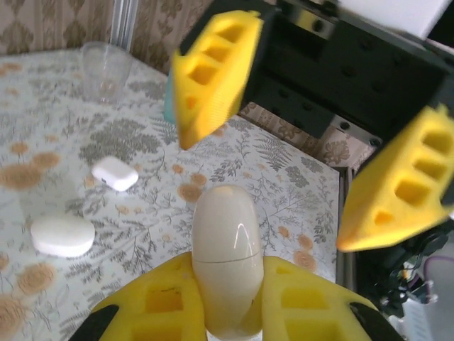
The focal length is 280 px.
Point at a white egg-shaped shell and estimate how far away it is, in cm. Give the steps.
Pixel: (225, 241)
Edge pixels: (192, 264), (262, 260)
Apparent size = sqrt((262 - 192)^2 + (264 - 260)^2) = 70 px
Physical size ≈ 1.9 cm
Depth = focal length * physical size / apparent size = 280 * 1.9 / 70 = 7.6 cm
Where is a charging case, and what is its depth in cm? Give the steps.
Pixel: (115, 172)
Edge pixels: (97, 162), (132, 184)
Apparent size = sqrt((132 - 97)^2 + (184 - 162)^2) = 41 px
Physical size ≈ 5.6 cm
Depth = focal length * physical size / apparent size = 280 * 5.6 / 41 = 38.2 cm
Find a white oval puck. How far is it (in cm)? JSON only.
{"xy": [62, 236], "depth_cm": 27.6}
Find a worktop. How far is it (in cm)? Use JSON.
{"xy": [284, 206], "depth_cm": 50.0}
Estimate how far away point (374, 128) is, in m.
0.151
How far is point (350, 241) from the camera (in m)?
0.100
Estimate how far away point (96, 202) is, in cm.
35.3
